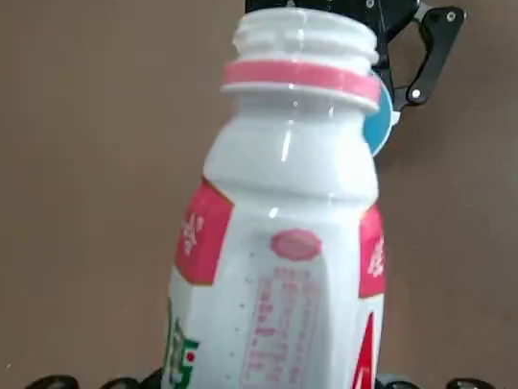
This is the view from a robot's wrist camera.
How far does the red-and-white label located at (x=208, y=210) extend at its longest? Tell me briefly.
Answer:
close to 2.3 cm
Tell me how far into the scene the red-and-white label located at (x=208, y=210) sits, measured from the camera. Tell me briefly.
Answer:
I'd say 8.7 cm.
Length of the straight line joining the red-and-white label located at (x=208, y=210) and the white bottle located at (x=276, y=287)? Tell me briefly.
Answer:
It comes to 2.4 cm.
